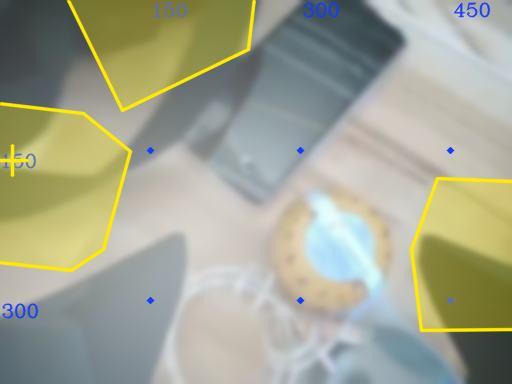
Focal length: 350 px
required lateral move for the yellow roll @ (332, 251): right
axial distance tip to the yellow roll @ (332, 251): 4.9 cm
